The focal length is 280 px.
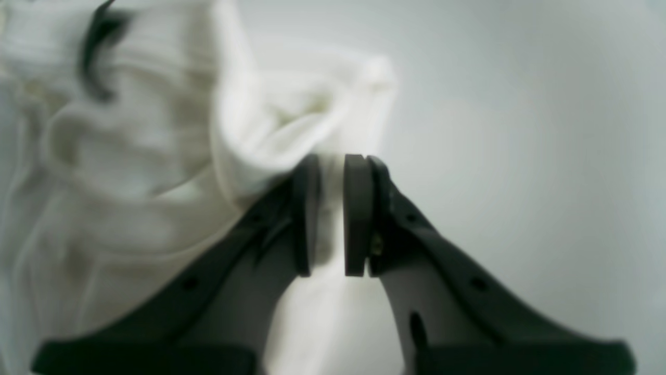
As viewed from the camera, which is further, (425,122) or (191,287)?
(425,122)

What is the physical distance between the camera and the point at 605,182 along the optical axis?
0.112 metres

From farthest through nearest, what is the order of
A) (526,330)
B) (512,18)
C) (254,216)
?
(512,18)
(254,216)
(526,330)

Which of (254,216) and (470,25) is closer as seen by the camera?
(254,216)

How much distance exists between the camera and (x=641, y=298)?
111 millimetres

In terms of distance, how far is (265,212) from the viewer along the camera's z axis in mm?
87

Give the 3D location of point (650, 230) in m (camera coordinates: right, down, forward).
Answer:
(0.123, 0.016, 0.109)

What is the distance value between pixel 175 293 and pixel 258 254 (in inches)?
0.85

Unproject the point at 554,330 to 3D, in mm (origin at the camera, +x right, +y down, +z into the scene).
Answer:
(39, 25, 51)

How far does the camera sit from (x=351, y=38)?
0.450 feet

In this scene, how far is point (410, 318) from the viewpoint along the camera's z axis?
80mm

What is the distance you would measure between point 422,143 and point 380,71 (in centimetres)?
4.0

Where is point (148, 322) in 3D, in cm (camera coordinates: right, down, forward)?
(-3.4, 2.4, 5.1)

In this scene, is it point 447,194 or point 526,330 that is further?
point 447,194

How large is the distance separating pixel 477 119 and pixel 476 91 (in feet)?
0.039

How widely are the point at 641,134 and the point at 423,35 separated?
0.095m

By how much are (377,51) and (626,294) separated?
14.8 cm

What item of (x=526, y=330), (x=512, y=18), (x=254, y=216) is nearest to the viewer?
(x=526, y=330)

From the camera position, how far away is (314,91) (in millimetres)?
129

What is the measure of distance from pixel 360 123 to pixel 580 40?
0.093m

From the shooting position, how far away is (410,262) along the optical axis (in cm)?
7.8

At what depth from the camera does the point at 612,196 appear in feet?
0.367

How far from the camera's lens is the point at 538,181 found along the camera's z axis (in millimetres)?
119
